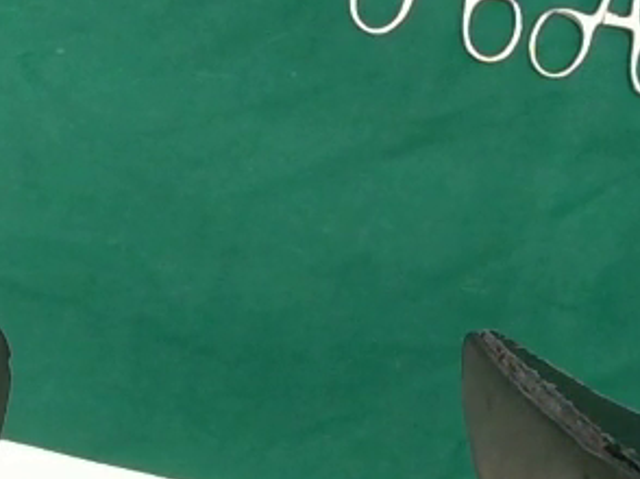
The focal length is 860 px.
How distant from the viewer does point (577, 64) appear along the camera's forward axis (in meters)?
0.36

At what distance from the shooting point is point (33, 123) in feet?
1.11

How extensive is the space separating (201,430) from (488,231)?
0.488 ft

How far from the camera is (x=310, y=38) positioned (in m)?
0.35

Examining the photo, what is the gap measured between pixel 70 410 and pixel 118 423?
0.069 ft

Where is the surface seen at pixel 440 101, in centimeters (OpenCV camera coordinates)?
(4.9, -5.6, 35.5)

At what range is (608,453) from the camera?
0.09 metres

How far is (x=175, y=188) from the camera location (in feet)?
1.15

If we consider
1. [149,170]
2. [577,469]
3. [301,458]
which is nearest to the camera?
[577,469]

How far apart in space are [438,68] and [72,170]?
155 mm

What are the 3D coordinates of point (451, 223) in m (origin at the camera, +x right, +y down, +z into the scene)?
(0.055, -0.007, 0.363)

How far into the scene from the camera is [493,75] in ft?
1.17

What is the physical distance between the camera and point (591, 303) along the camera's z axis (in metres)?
0.38

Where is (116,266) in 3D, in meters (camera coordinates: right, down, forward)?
(-0.085, 0.011, 0.352)

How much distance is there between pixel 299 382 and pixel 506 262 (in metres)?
0.10

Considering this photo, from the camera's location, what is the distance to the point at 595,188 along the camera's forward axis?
36.7 centimetres

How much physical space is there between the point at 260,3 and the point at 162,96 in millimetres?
54

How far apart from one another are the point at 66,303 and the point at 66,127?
73mm

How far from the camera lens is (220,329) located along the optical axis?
1.183 feet

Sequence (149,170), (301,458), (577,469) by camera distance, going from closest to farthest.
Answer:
(577,469), (149,170), (301,458)

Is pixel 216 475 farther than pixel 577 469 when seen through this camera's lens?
Yes

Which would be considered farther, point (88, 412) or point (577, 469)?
point (88, 412)

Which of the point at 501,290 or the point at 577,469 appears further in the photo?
the point at 501,290
